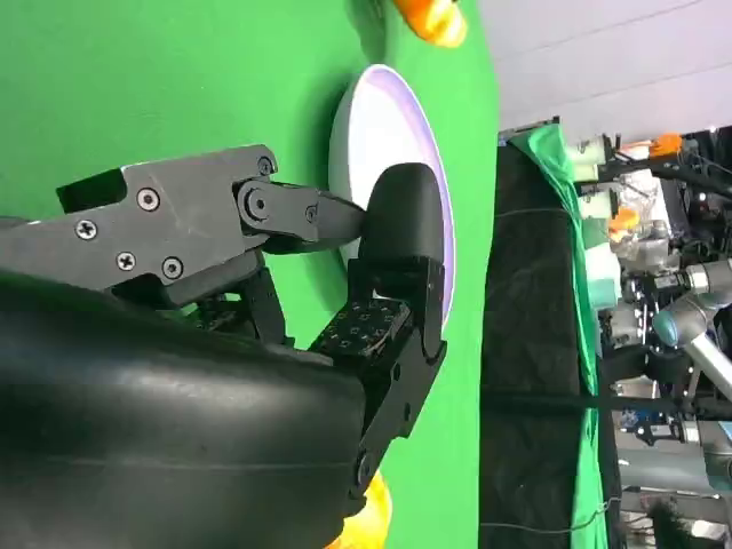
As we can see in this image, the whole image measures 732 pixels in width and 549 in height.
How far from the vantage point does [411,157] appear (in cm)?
36.0

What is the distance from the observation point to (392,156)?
0.336 meters

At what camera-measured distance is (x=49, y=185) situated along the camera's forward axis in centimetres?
13.4

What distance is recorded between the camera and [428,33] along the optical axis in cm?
34.7

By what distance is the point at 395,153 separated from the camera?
34.0 centimetres

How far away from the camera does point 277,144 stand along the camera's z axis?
0.229 m

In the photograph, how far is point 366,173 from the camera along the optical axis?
29.8cm
